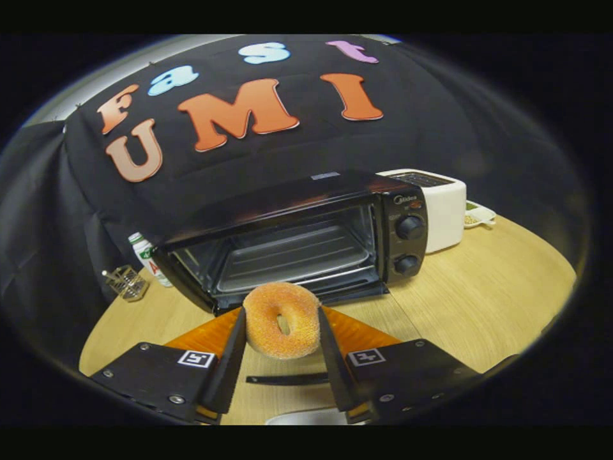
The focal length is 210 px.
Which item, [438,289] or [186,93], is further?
[186,93]

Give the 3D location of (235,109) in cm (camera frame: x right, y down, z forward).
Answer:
(-23.4, -49.4, 58.9)

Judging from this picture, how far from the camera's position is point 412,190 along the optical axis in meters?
0.203

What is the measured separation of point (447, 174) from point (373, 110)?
0.460 meters

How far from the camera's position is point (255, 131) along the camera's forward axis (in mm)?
643

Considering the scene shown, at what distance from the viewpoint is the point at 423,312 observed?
0.234 m

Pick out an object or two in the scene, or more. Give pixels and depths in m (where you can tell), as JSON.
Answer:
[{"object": "donut", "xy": [282, 319]}, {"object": "toaster oven", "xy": [302, 243], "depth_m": 0.387}]

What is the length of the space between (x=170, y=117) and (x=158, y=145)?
0.141 m

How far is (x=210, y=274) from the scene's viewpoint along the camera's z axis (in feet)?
1.037

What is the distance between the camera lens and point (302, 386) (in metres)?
0.178

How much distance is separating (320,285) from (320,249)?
0.254 feet

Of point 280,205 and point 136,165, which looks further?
point 136,165

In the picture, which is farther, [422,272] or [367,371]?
[422,272]

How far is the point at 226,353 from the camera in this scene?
0.080 m

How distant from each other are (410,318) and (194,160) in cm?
83.8

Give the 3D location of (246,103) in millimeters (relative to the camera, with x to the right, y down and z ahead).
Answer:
(-191, -512, 582)

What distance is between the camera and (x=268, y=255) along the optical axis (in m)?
0.370

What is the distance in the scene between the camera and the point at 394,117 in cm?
62.9
